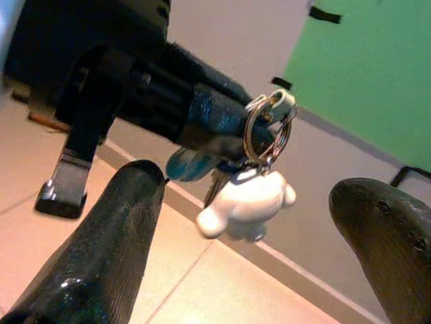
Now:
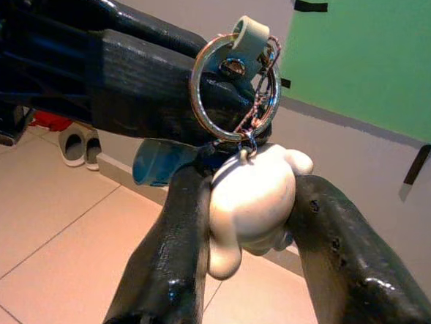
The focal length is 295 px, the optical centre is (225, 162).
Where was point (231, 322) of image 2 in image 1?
[194, 307]
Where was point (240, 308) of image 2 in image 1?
[205, 295]
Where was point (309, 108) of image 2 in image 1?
[304, 113]
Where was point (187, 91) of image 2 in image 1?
moved
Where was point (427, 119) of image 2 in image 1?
[412, 142]
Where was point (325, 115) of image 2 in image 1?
[318, 122]
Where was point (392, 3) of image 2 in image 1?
[401, 28]
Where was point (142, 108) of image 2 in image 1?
moved
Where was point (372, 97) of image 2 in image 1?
[366, 113]
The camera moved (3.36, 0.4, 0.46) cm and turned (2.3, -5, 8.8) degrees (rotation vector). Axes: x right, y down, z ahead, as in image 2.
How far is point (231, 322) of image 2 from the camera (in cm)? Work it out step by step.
Match in image 1: (194, 307)
Lens distortion: small
Corrected for the turn = (194, 307) rotated by (-2.3, 5, -8.8) degrees = (243, 323)
Disparity in x = 243 - 231 = 12 px
Pixels from centre = 243 - 225 = 18 px
Depth = (focal length * move right - pixels from centre * move ahead) / disparity = (295 * 3.36 - 18 * 0.46) / 12 = (991.2 - 8.28) / 12 = 982.92 / 12 = 81.9 cm
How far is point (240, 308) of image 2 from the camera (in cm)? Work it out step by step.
Match in image 1: (205, 295)
Lens distortion: small
Corrected for the turn = (205, 295) rotated by (-2.3, 5, -8.8) degrees = (252, 309)
Disparity in x = 252 - 240 = 12 px
Pixels from centre = 252 - 225 = 27 px
Depth = (focal length * move right - pixels from centre * move ahead) / disparity = (295 * 3.36 - 27 * 0.46) / 12 = (991.2 - 12.42) / 12 = 978.78 / 12 = 81.6 cm
